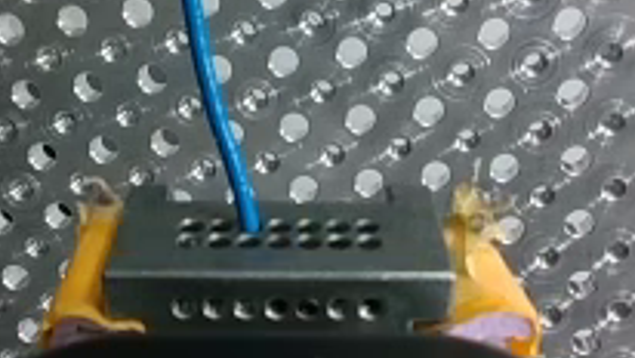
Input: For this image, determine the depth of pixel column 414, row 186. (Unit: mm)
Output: 282
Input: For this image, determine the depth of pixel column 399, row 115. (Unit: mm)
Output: 274
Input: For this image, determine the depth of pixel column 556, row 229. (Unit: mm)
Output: 283
